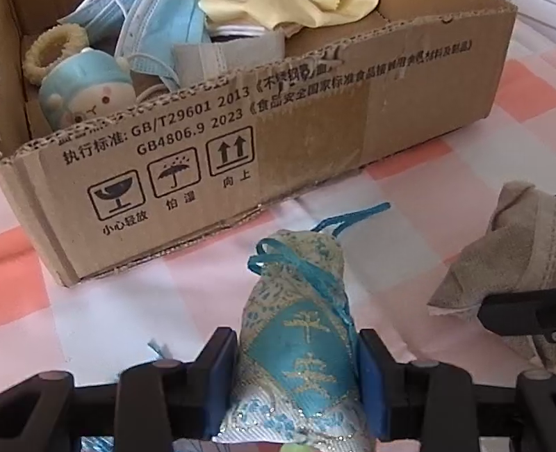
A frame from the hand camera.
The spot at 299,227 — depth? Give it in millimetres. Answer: Approximately 237 mm.
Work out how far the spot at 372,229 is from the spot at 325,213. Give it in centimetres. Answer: My estimate is 2.3 cm.
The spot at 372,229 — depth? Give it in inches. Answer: Around 9.3 in.
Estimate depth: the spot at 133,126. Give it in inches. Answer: 6.7 in, roughly.
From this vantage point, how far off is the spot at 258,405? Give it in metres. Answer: The camera is 0.128 m from the spot at 258,405.
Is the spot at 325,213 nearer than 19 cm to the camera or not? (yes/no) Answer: No
